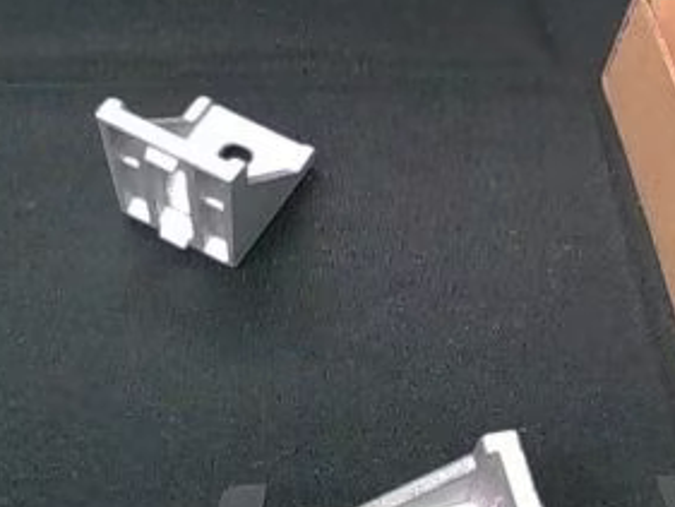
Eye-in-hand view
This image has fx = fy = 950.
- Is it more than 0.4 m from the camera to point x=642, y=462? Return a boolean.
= False
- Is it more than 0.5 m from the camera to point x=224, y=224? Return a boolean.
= False
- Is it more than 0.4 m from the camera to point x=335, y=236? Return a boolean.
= False
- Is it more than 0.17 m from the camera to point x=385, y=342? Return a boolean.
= True
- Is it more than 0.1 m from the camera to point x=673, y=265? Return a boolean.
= True
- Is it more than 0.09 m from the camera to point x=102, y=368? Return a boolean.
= True
